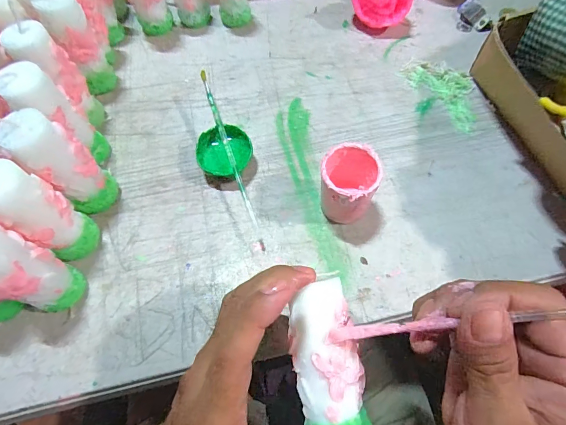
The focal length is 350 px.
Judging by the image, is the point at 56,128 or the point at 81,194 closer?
the point at 56,128

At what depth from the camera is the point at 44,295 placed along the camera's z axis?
0.885ft

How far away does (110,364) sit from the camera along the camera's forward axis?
0.937 ft

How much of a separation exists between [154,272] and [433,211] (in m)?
0.266

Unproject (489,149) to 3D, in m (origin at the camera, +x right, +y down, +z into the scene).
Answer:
(0.220, -0.066, 0.360)

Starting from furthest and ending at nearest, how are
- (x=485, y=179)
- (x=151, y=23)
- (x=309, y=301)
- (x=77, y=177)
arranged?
(x=151, y=23), (x=485, y=179), (x=77, y=177), (x=309, y=301)

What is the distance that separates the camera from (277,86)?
41.3cm

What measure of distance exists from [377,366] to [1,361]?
0.413 m

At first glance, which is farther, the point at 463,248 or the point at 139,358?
the point at 463,248

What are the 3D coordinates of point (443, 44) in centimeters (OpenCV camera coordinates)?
(20.8, -21.7, 44.2)

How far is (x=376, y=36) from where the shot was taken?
451mm

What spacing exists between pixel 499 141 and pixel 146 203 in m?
0.372

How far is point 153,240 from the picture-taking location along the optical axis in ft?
1.071

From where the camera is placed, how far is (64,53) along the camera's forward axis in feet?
1.090

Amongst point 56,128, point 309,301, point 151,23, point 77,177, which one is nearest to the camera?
point 309,301

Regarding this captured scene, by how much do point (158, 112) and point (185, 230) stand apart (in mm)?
154

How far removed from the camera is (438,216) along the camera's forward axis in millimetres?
328

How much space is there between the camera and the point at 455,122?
1.229 ft

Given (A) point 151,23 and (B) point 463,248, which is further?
(A) point 151,23

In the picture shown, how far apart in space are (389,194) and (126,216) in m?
0.257

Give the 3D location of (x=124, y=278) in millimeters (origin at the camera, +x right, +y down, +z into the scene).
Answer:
(-140, 59, 313)

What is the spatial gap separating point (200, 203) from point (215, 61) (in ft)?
0.663

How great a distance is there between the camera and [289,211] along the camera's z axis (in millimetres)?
337
